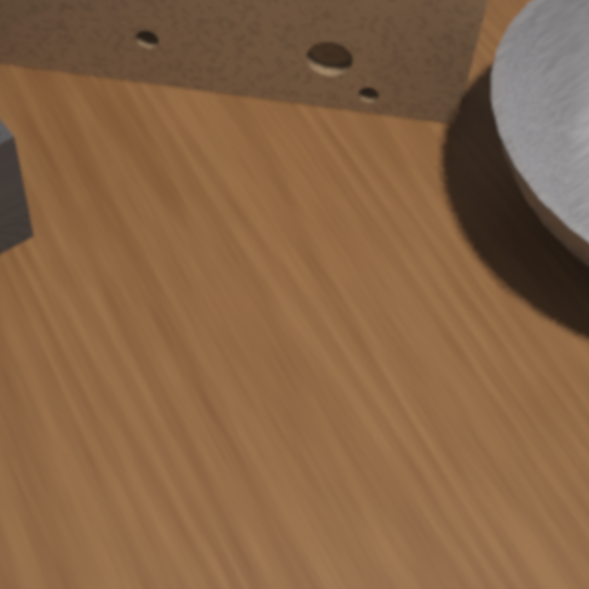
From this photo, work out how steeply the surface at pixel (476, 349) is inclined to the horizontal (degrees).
0 degrees
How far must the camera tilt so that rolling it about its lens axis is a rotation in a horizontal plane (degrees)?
34 degrees
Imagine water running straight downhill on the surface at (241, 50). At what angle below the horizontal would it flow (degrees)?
90 degrees
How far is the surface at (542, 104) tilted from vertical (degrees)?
42 degrees
